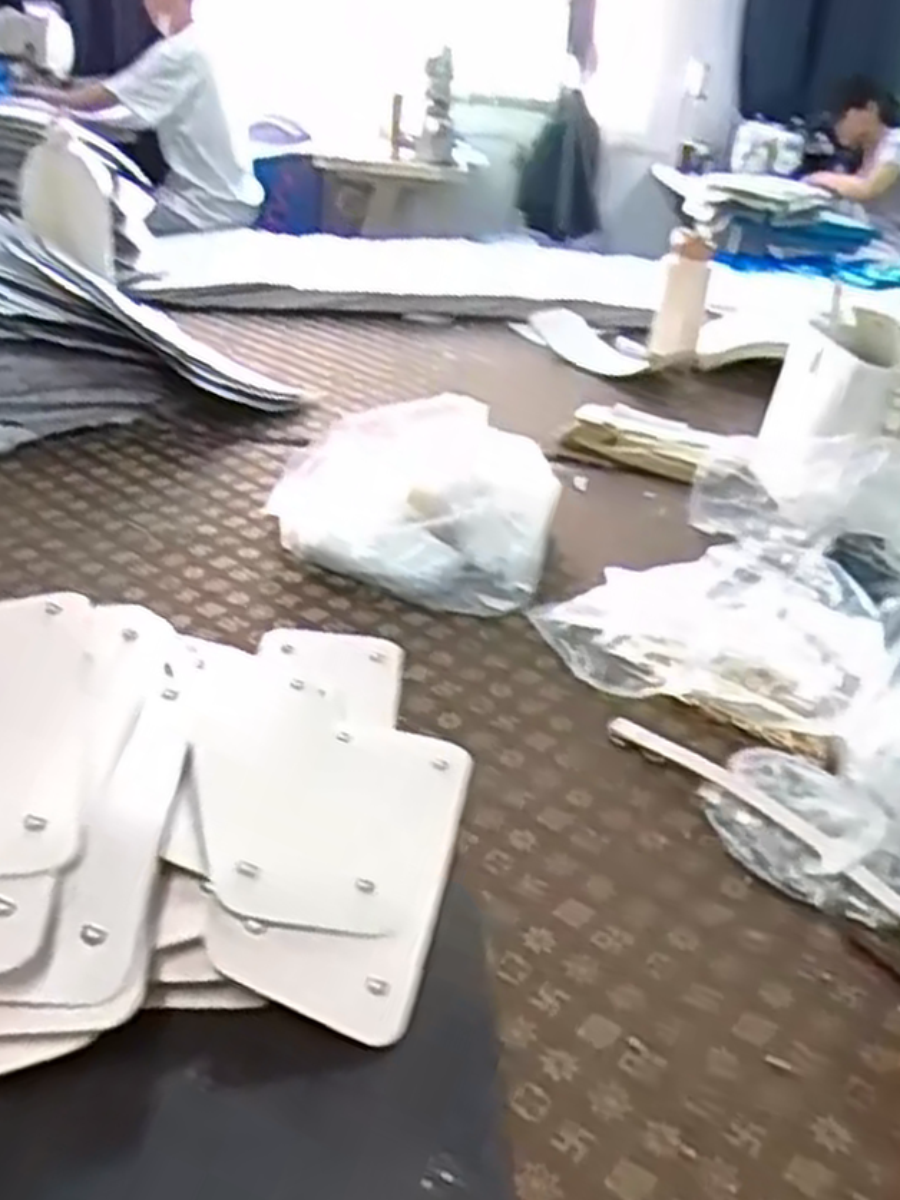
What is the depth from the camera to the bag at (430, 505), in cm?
117.0
